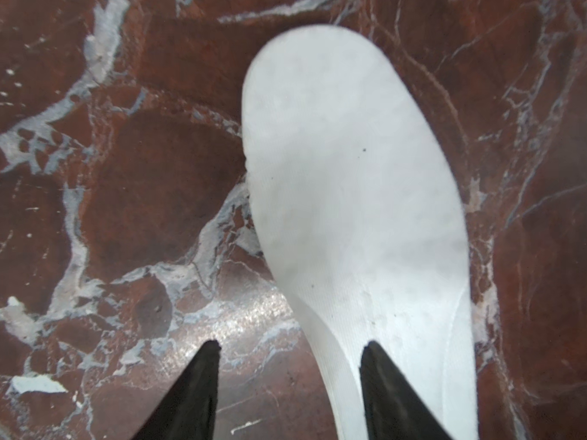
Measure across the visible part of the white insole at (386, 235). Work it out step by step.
Real size ≈ 8.1 cm
Edge pixels: (267, 262), (464, 219)
Size in pixels = √((464 − 267)² + (262 − 219)²) = 202 px
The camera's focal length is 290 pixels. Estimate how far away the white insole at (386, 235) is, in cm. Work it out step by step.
Distance = focal length × real size / size in pixels = 290 × 8.1 / 202 = 11.6 cm
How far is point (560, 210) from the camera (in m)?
0.121
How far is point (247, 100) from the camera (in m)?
0.109
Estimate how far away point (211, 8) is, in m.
0.114
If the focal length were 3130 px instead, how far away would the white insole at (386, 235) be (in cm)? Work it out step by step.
Distance = focal length × real size / size in pixels = 3130 × 8.1 / 202 = 125.5 cm
